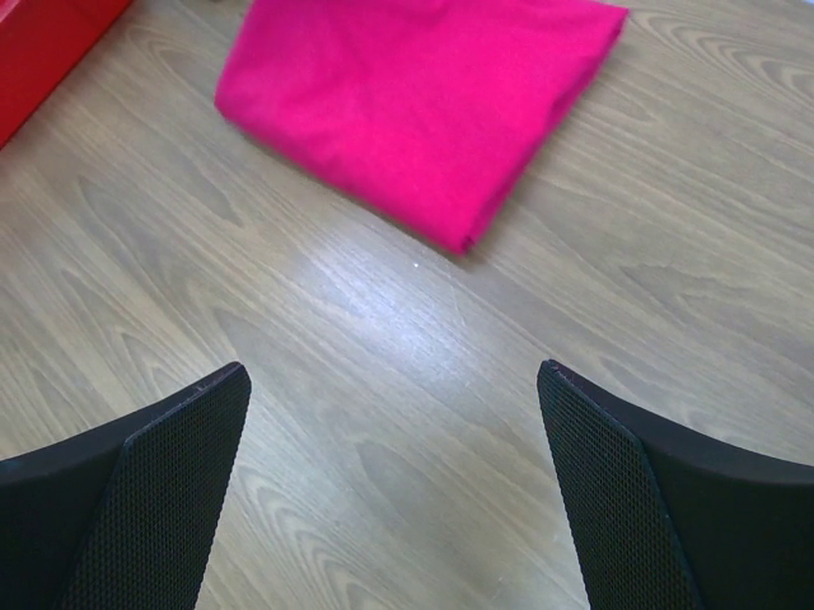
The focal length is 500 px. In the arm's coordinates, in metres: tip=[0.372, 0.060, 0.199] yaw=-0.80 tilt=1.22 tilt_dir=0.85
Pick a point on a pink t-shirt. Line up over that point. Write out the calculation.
Pink t-shirt: pixel (420, 104)
Spot straight below the gripper: (461, 431)
Error right in the image ~ -0.018 m
Error up in the image ~ 0.245 m
Image right, in the arm's axes = (cos(yaw), sin(yaw)) = (cos(-0.80), sin(-0.80)) = (0.697, -0.717)
Image up, in the arm's axes = (-sin(yaw), cos(yaw)) = (0.717, 0.697)
Move = error right * image right + error up * image up = -0.018 * (0.697, -0.717) + 0.245 * (0.717, 0.697) = (0.163, 0.184) m
Target = tip + move = (0.372, 0.060) + (0.163, 0.184) = (0.535, 0.244) m
Length of the move = sqrt(0.163**2 + 0.184**2) = 0.246 m
Already lined up (within 0.02 m)? 0.246 >= 0.02, so no
